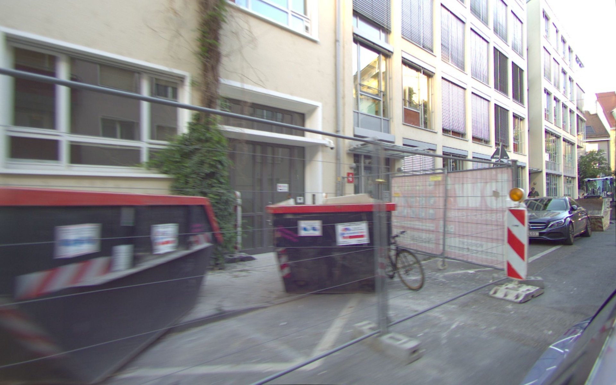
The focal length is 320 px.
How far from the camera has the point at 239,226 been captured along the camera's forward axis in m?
7.35

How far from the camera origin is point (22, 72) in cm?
149

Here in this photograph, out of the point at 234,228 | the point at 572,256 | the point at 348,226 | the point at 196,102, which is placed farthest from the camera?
the point at 572,256

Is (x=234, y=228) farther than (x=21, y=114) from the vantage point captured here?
No

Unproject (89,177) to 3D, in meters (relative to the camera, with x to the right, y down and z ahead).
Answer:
(-3.75, -0.19, 5.56)

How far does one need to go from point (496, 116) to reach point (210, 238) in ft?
58.6

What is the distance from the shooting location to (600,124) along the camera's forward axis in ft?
175

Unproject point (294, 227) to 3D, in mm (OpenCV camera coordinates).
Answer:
(-139, 536, 4519)

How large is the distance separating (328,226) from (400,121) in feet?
27.5

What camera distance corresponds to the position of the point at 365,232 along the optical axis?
10388mm

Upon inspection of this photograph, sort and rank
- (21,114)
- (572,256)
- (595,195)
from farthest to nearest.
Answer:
1. (595,195)
2. (21,114)
3. (572,256)

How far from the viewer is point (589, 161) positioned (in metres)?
47.0

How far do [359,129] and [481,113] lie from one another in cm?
1016

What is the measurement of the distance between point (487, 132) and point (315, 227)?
16886mm

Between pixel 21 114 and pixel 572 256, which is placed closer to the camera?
pixel 572 256

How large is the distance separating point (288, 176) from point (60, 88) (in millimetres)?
5283

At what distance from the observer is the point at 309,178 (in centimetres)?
927

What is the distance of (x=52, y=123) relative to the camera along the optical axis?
31.6 feet

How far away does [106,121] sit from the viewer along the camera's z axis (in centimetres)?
1006

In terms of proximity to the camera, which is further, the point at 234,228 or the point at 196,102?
the point at 234,228

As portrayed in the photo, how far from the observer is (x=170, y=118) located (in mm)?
7888

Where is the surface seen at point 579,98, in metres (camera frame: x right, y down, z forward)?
(28.71, -9.03, 33.15)

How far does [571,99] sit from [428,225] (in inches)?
1324
